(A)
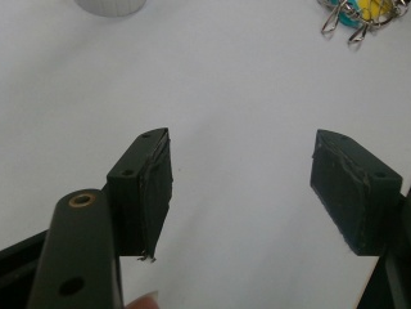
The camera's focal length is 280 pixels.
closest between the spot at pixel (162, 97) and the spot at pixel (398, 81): The spot at pixel (162, 97)
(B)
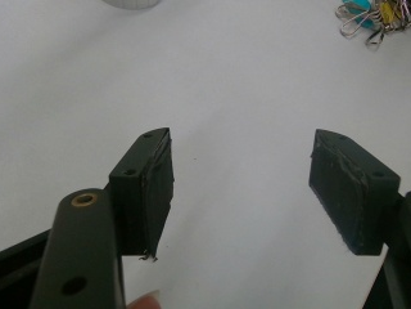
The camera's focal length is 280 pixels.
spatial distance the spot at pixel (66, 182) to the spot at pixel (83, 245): 4.7 in
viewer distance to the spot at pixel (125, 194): 3.1 in
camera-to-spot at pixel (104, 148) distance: 7.0 in
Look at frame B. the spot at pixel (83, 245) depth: 2.5 in
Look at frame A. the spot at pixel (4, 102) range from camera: 7.4 in
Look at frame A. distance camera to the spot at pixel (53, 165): 6.9 in
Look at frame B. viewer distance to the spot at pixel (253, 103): 8.2 in
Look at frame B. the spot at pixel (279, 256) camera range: 6.6 in
